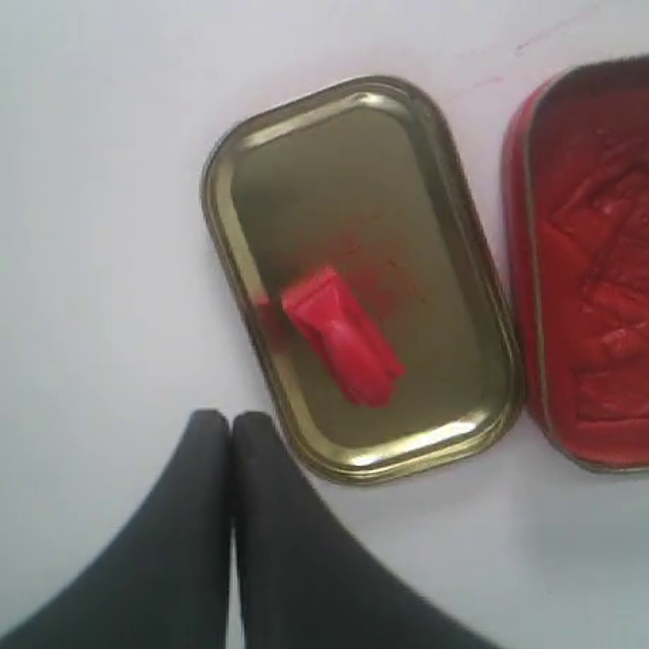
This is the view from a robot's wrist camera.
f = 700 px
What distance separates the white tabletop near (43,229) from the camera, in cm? The camera is 26.3 cm from the white tabletop near (43,229).
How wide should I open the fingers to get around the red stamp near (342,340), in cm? It measures about 2.4 cm.
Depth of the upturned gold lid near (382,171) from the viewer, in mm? The depth is 252 mm.
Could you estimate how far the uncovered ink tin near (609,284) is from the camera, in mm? Looks like 247 mm.
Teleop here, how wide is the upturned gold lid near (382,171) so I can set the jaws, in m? About 0.090 m across.
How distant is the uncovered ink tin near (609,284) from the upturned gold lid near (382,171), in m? Close to 0.088 m.
